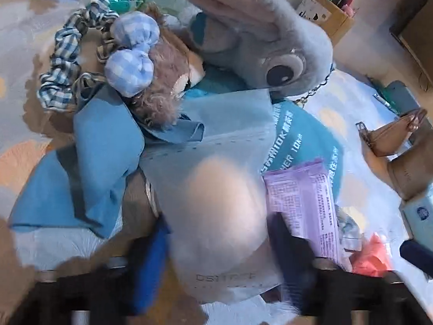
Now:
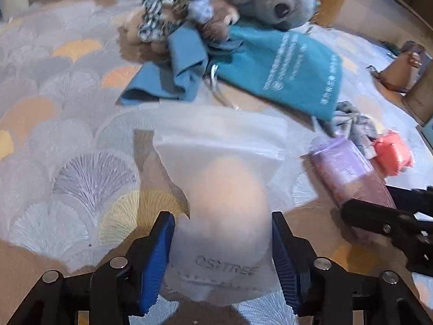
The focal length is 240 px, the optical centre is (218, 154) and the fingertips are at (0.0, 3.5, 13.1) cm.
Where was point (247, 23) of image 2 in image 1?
[217, 84]
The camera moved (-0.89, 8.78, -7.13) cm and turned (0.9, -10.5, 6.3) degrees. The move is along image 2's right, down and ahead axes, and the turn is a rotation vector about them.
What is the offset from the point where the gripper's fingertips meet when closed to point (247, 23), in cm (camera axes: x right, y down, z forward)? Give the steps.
Match in image 1: (217, 84)
Lens distortion: too large to triangulate
Depth ≈ 21.2 cm
Right of the camera ≈ 2.9 cm
Down from the camera ≈ -13.1 cm
Offset = (right, down, depth) - fingertips = (2.9, -13.1, 21.2) - (0.0, 3.5, 13.1) = (2.9, -16.6, 8.1) cm
Is that point where the fingertips would close? no
